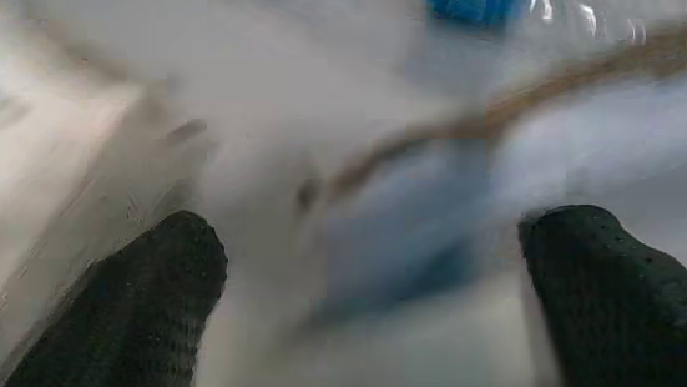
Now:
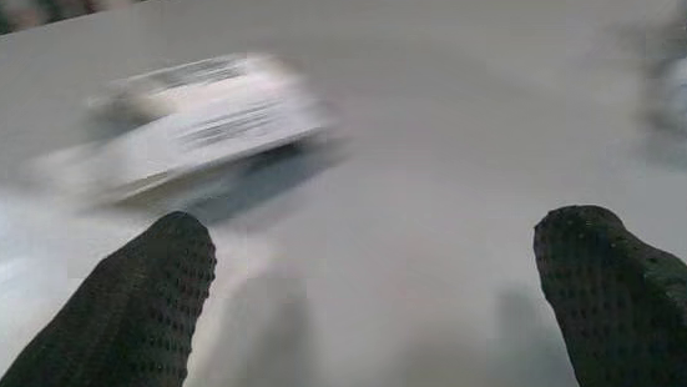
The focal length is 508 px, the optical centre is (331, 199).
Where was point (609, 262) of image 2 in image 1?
on the gripper
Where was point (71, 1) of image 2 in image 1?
out of view
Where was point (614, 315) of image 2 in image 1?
on the gripper
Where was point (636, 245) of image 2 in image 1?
on the gripper
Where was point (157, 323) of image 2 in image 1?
on the gripper
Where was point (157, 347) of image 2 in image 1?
on the gripper
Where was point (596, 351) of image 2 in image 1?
on the gripper
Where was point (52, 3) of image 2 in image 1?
out of view
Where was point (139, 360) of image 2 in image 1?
on the gripper
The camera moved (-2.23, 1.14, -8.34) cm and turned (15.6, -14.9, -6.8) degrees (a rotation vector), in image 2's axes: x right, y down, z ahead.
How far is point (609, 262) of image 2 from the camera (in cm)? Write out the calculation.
Match in image 1: it moves with the camera, so can't triangulate
Estimated depth ≈ 7.7 cm
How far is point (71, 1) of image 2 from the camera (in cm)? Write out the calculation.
Match in image 1: out of view, so can't triangulate
Estimated depth ≈ 89.2 cm
